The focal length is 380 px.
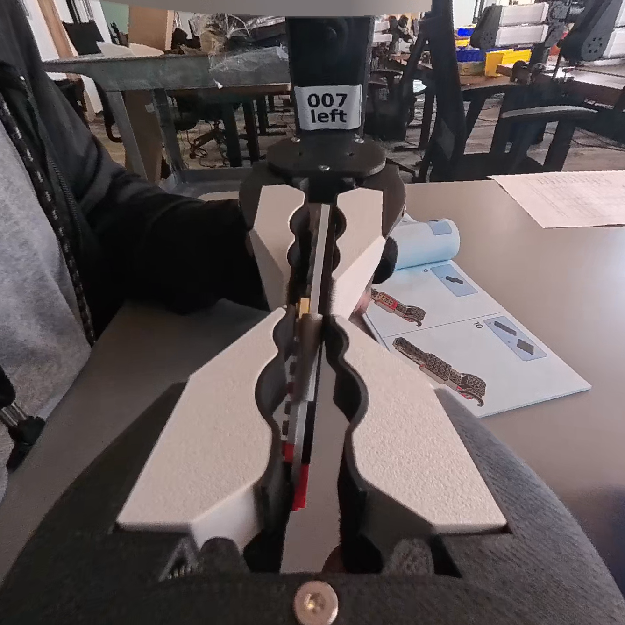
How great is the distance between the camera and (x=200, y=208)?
35.5cm

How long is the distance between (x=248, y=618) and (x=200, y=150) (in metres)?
3.992

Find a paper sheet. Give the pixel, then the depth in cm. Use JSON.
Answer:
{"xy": [596, 196], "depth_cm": 54.2}

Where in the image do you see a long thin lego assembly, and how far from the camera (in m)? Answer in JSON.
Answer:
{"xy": [297, 408], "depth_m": 0.138}

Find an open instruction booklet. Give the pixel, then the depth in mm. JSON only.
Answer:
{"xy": [475, 335], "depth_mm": 317}

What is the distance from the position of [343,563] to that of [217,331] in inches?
8.67

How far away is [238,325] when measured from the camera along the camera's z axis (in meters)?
0.349

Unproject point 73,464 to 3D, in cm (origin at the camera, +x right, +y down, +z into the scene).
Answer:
(-15.5, 10.0, 23.7)

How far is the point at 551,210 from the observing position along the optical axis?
0.516 metres

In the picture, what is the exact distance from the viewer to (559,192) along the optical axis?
56.4 centimetres

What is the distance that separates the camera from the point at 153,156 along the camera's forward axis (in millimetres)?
2317

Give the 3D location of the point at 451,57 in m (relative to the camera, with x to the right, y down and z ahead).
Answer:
(0.398, -0.716, 1.144)

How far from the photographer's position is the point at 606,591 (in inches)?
2.06

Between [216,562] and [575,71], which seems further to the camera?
[575,71]

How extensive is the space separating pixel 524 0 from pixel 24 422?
6891 millimetres

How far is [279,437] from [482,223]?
49.0cm

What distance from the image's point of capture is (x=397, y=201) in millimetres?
208

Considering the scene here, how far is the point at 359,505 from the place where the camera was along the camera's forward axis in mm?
69
